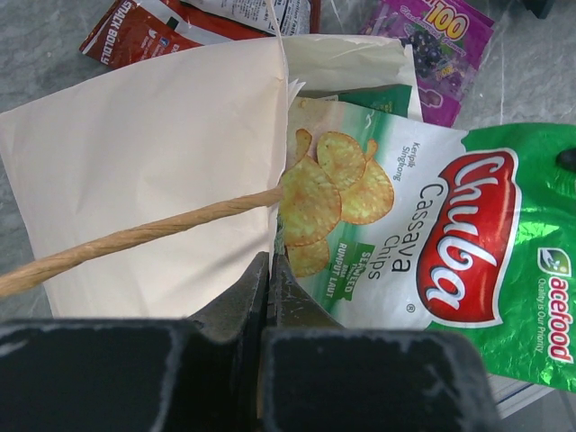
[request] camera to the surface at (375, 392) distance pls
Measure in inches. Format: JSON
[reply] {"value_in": 1.2}
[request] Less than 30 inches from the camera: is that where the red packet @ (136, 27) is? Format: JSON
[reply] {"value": true}
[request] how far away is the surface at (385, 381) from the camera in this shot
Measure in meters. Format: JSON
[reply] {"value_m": 0.031}
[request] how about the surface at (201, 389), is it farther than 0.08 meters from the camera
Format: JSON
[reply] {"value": false}
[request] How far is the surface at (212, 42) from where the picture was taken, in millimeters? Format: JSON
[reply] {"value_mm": 373}
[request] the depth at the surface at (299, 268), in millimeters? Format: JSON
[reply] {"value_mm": 270}
